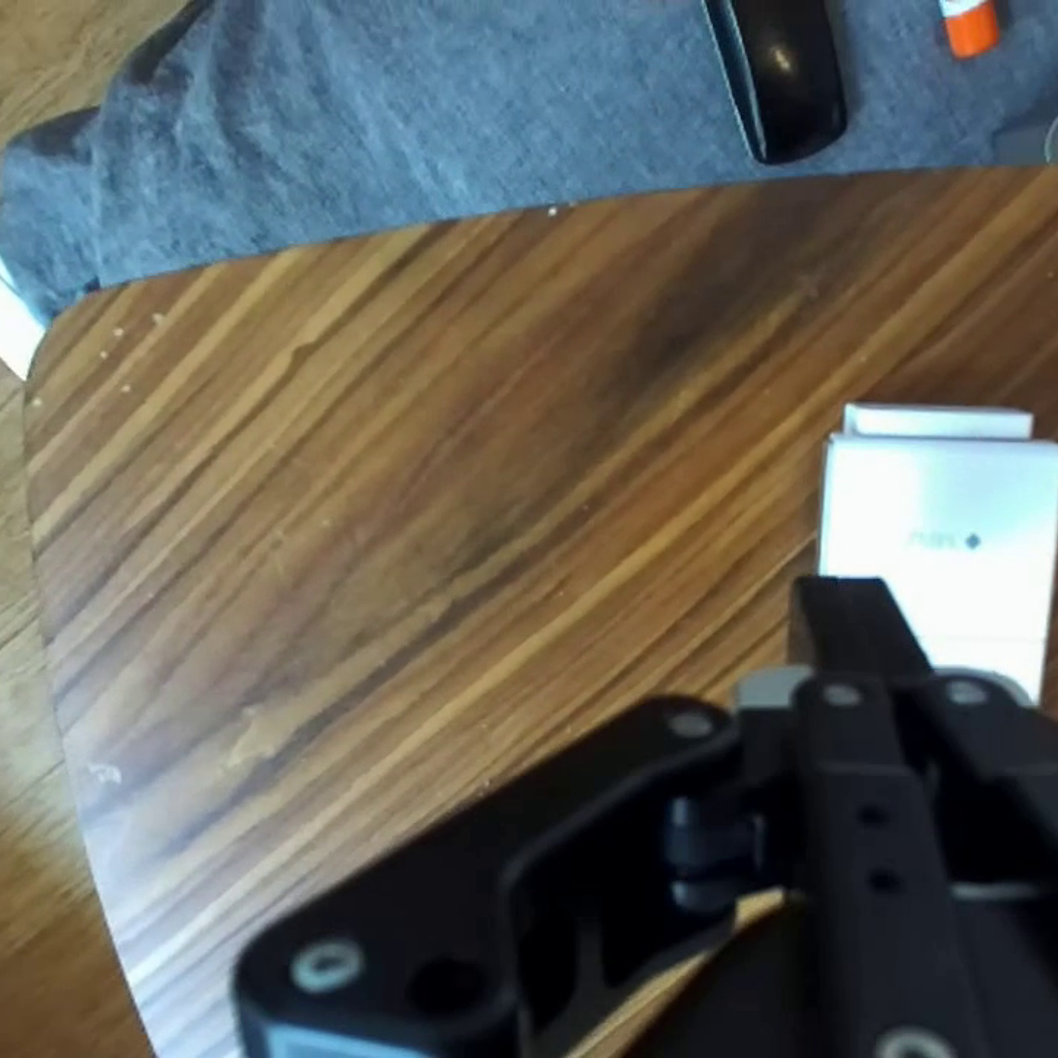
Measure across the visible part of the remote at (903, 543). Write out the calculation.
Physical span ≈ 4.3 cm
Edge pixels: (818, 534), (1055, 559)
Span in the image = sqrt((1055 - 818)^2 + (559 - 534)^2) = 238 px
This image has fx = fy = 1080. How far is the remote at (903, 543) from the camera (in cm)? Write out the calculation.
Distance = focal length * physical span / span in the image = 1080 * 4.3 / 238 = 19.5 cm
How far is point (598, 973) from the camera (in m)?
0.109
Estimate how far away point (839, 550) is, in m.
0.199
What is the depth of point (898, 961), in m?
0.076
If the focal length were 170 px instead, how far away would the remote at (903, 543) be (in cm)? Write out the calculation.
Distance = focal length * physical span / span in the image = 170 * 4.3 / 238 = 3.1 cm
